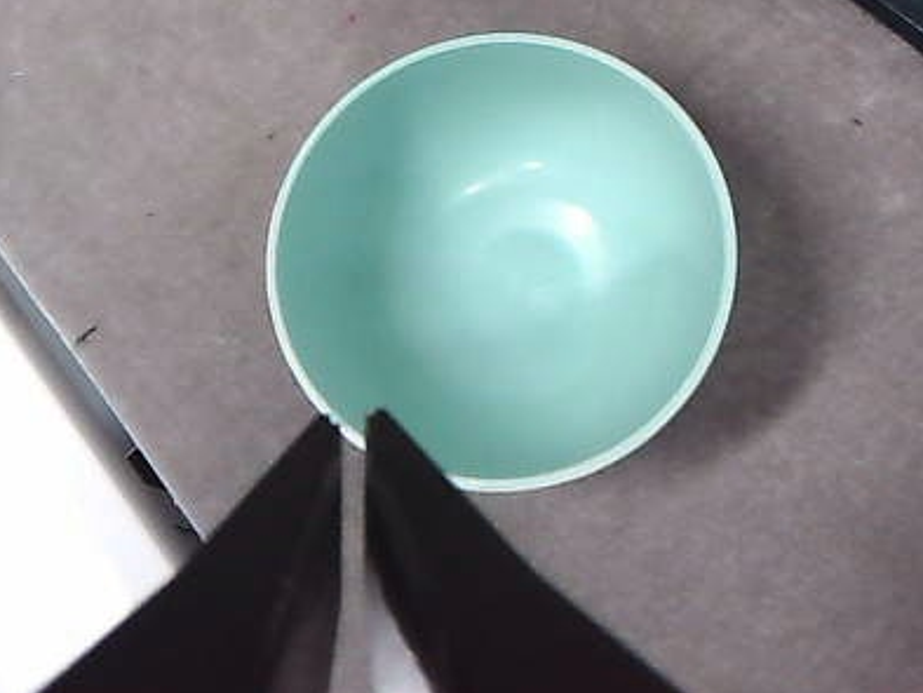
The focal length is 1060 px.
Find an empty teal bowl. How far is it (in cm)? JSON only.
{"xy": [501, 254], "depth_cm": 32.5}
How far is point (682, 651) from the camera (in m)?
0.278
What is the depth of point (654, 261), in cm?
30.4
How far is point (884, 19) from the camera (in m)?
0.312
